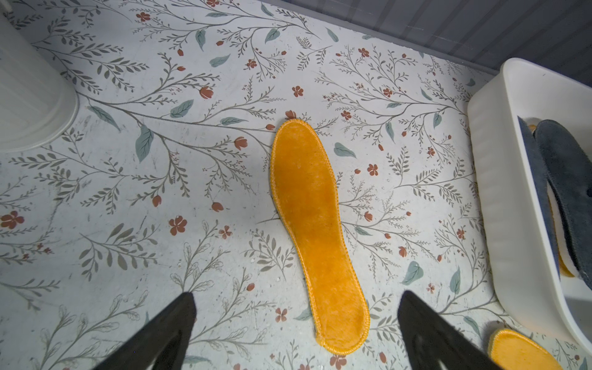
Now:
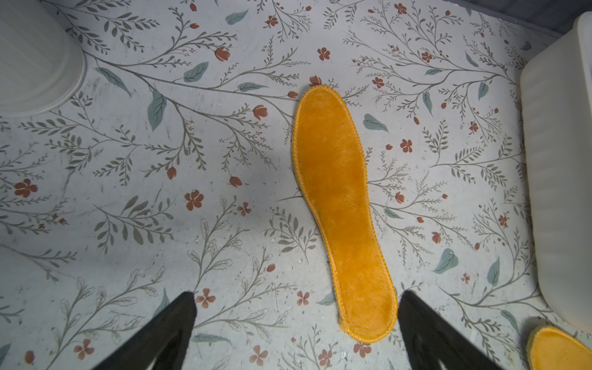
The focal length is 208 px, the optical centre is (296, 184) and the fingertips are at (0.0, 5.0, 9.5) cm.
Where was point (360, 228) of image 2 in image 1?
[333, 246]
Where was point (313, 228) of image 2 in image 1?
[289, 247]
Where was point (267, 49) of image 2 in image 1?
[247, 88]
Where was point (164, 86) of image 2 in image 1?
[151, 122]
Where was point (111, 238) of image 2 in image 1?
[95, 265]
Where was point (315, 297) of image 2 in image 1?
[292, 313]
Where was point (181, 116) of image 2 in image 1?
[167, 148]
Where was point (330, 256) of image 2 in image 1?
[306, 273]
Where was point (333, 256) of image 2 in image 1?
[308, 273]
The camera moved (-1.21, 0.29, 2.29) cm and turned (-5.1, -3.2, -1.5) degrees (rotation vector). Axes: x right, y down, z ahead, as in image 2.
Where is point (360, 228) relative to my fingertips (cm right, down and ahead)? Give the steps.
Match in image 1: (333, 246)
Lens distortion: small
Without the rotation = (333, 246) rotated by (5.1, 3.2, 1.5) degrees = (343, 228)
Disparity in x = 343 − 360 = -17 px
Pixels from centre = 343 − 296 = 47 px
Depth = (focal length × move right − pixels from centre × move ahead) ÷ disparity = (208 × (-1.21) − 47 × 2.29) ÷ (-17) = (-251.68 − 107.63) ÷ (-17) = -359.31 ÷ (-17) = 21.1 cm
Right of the camera ≈ 6.6 cm
Down from the camera ≈ 4.2 cm
Offset = (right, down, depth) − fingertips = (6.6, 4.2, 21.1) − (0.0, 5.0, 9.5) = (6.6, -0.8, 11.6) cm
If I closed now, would that point be between the fingertips? no
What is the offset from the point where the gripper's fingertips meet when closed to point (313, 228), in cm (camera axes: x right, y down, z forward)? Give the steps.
Match in image 1: (289, 247)
Lens distortion: small, but non-square pixels can throw off triangulation
Depth by eye ≈ 20.6 cm
Right of the camera ≈ 1.7 cm
Down from the camera ≈ 4.1 cm
Offset = (right, down, depth) − fingertips = (1.7, 4.1, 20.6) − (0.0, 5.0, 9.5) = (1.7, -0.9, 11.1) cm
If I closed now, would that point be between the fingertips? no
